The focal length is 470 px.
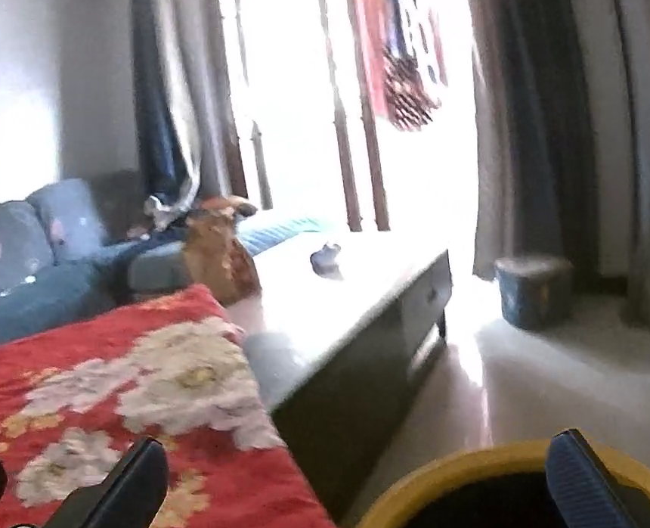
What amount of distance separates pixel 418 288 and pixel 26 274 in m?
2.331

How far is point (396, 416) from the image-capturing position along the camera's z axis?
124.1cm

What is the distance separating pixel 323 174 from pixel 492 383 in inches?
69.69

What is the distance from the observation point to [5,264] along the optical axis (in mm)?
2301

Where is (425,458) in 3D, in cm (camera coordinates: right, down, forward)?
(26.1, 50.3, 111.8)

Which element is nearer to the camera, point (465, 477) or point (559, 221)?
point (465, 477)

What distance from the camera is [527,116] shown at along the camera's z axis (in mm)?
1785

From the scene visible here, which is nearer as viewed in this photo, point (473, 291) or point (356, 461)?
point (356, 461)

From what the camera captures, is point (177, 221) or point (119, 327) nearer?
point (119, 327)

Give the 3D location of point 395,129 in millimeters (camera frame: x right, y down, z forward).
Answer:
(458, -899, 2998)

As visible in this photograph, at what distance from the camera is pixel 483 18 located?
1754 millimetres

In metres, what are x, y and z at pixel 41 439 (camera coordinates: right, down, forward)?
(-0.288, 0.166, 0.382)

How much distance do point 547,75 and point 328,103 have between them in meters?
1.323

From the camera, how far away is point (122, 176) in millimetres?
3145

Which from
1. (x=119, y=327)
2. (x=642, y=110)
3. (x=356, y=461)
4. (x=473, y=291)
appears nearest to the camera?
(x=119, y=327)

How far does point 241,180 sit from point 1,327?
1.791m

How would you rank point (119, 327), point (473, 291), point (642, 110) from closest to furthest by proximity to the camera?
1. point (119, 327)
2. point (642, 110)
3. point (473, 291)

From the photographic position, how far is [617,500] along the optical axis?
6.9 cm

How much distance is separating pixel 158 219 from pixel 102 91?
57.00 inches

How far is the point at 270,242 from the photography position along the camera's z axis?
6.652ft

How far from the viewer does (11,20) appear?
2.526 m

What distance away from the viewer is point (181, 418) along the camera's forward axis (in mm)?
384

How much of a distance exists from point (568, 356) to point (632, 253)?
557 mm
